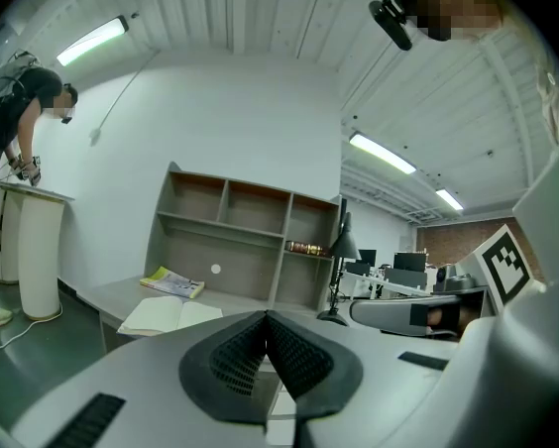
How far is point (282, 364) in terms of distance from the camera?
0.243 feet

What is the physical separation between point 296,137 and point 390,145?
219.9cm

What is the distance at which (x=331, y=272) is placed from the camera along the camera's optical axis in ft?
2.275

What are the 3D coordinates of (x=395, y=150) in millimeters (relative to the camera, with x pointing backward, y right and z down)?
(-2135, 2018, -1296)

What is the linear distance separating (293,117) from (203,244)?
1.084 metres

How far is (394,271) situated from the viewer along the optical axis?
2.045m

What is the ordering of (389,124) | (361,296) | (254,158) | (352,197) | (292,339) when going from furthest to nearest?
(352,197)
(361,296)
(389,124)
(254,158)
(292,339)

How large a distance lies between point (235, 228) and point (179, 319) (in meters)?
0.421

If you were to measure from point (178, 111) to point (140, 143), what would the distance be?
1.272ft

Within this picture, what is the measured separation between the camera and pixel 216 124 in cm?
90.4

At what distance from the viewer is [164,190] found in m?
0.623

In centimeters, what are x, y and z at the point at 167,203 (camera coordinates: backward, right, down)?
(-66.6, -58.9, -11.7)

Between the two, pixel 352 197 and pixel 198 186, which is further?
pixel 352 197

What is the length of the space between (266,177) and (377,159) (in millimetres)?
2736

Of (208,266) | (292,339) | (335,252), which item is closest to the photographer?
(292,339)

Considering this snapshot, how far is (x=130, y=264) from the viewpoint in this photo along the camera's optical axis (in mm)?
665

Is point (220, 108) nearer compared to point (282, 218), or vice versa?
point (282, 218)

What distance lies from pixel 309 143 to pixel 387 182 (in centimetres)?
309.7

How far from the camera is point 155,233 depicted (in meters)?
0.595

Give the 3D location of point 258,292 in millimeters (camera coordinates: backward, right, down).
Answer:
(-745, -111, 370)

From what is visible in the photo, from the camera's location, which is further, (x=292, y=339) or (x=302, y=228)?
(x=302, y=228)

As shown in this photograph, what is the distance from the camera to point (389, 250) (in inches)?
143.89

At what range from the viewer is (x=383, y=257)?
3.590 m
